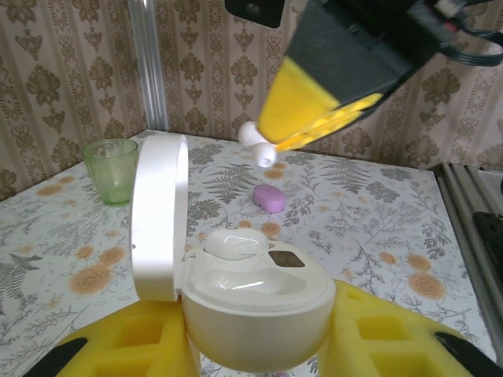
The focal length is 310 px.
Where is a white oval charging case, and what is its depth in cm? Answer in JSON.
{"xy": [257, 298], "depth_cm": 6.7}
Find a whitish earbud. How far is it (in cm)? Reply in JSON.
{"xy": [234, 243], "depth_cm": 8.6}
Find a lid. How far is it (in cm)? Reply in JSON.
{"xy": [161, 181], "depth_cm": 6.7}
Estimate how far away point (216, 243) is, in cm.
8.7
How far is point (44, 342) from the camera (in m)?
0.293
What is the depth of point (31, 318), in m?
0.316
